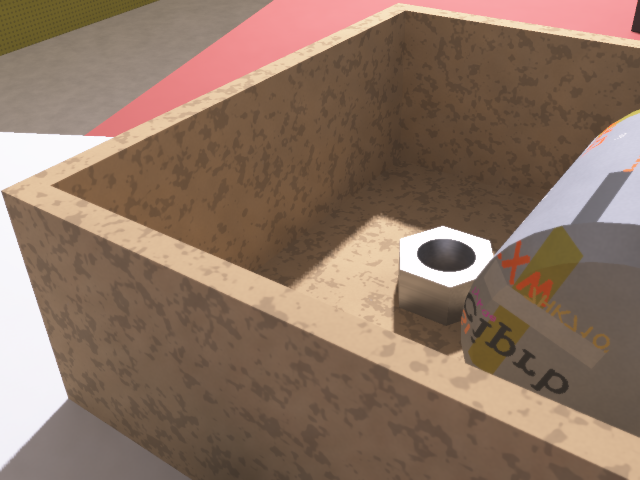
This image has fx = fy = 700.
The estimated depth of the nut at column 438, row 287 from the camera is 23cm.
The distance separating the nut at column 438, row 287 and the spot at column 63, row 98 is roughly 293cm.
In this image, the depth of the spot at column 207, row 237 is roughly 24cm.
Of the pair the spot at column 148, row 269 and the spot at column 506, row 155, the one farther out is the spot at column 506, row 155.
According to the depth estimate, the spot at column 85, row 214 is 17cm from the camera.
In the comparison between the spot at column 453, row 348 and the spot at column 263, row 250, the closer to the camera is the spot at column 453, row 348.
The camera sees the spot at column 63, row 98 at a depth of 288cm.
